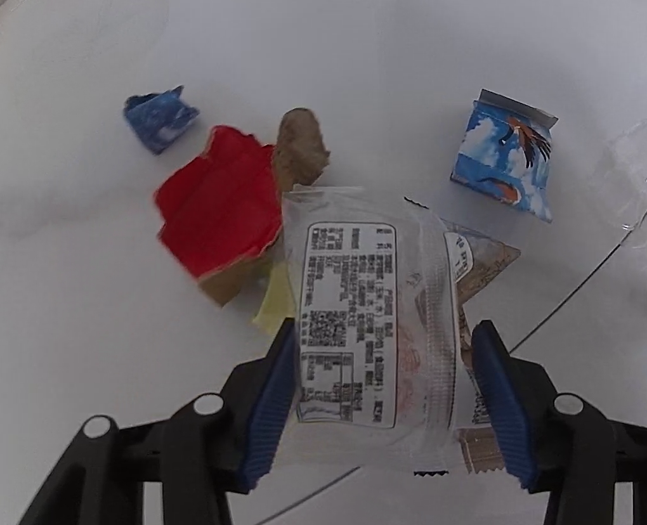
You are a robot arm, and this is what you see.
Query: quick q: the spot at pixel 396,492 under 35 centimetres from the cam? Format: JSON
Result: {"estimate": true}
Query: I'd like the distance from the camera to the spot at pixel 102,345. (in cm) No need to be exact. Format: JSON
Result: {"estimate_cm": 19}
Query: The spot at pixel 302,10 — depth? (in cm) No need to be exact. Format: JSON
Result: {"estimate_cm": 27}
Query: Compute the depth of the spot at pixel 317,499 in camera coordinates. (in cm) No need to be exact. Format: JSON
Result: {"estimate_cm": 16}
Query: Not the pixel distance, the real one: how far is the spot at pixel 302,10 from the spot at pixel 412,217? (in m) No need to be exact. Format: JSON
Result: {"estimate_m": 0.24}
